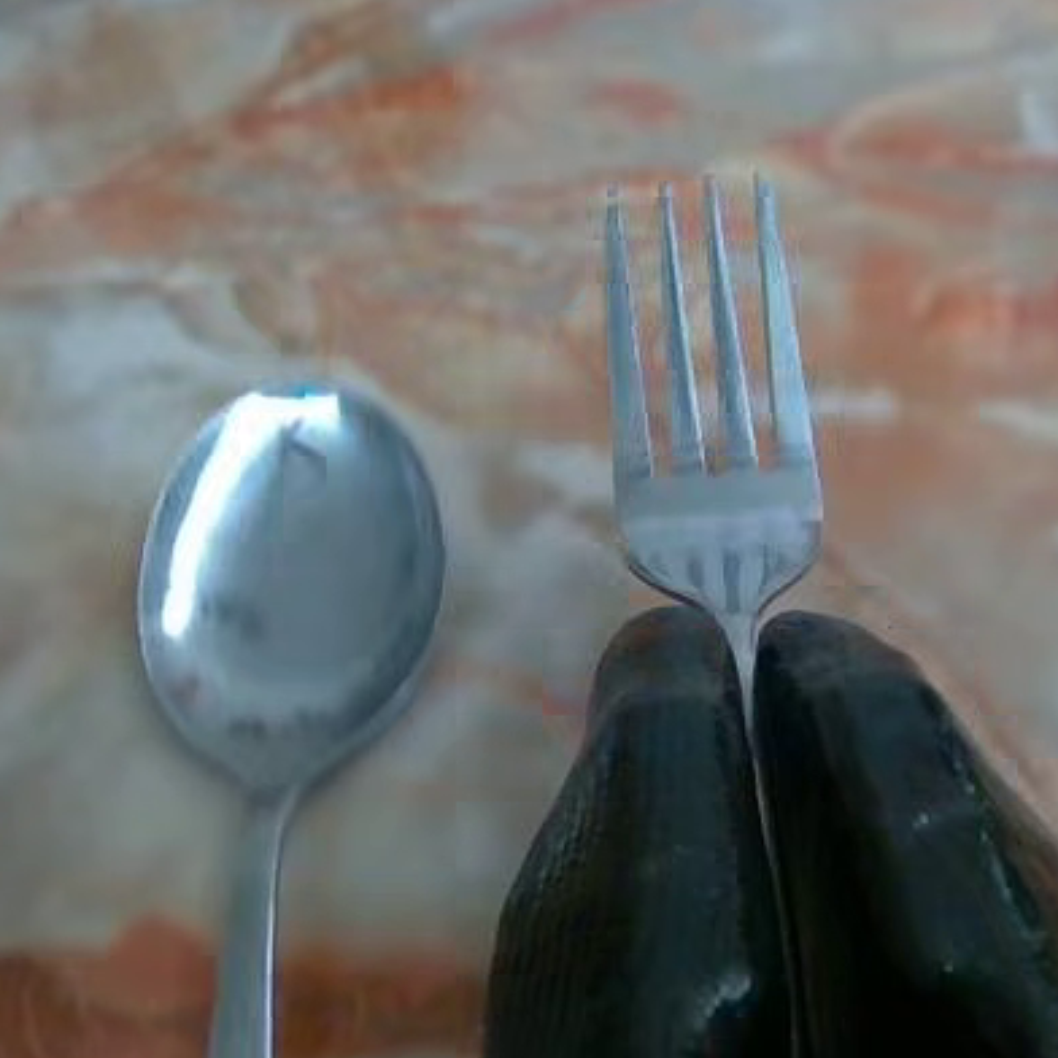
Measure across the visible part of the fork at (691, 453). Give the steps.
True size ≈ 2.5 cm
Edges: (614, 460), (813, 442)
Size in pixels = √((813 − 614)² + (460 − 442)²) = 200 px
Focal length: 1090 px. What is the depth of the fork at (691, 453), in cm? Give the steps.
Distance = focal length × true size ÷ size in pixels = 1090 × 2.5 ÷ 200 = 13.6 cm
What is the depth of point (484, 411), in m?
0.179
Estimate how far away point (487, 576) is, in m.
0.151
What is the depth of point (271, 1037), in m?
0.111
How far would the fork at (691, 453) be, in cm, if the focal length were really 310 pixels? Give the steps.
Distance = focal length × true size ÷ size in pixels = 310 × 2.5 ÷ 200 = 3.9 cm
